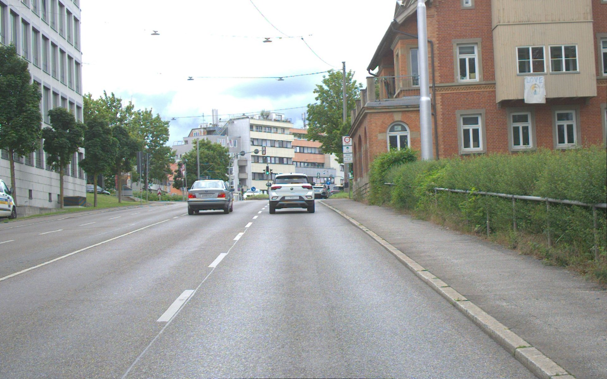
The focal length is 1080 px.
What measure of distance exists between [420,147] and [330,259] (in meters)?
25.6

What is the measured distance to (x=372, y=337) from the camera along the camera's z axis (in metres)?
9.97

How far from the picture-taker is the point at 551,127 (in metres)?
50.4

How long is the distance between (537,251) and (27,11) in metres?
54.1

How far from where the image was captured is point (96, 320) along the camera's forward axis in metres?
11.3

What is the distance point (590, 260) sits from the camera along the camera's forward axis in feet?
46.9

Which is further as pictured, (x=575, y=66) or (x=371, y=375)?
(x=575, y=66)

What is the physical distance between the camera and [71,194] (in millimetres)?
65299

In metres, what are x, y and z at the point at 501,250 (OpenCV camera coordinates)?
(3.39, 1.09, 18.35)

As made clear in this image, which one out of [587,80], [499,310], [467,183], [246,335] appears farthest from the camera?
[587,80]

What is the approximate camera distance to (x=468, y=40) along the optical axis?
166ft

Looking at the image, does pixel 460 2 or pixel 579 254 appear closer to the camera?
pixel 579 254

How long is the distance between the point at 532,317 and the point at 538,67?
137 feet

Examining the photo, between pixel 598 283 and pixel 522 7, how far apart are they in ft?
125

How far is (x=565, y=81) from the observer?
49242 mm

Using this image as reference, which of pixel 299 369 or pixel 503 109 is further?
pixel 503 109

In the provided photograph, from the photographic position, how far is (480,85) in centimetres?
5051

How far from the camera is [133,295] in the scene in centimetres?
1360

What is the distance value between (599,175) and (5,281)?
858cm

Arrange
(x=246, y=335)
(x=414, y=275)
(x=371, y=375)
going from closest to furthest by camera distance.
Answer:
(x=371, y=375) < (x=246, y=335) < (x=414, y=275)

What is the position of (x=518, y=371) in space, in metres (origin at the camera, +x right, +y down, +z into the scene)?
(1.65, 1.41, 8.26)

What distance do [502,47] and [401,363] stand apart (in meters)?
43.6

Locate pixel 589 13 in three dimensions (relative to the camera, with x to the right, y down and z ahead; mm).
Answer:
(13115, -7824, 49346)
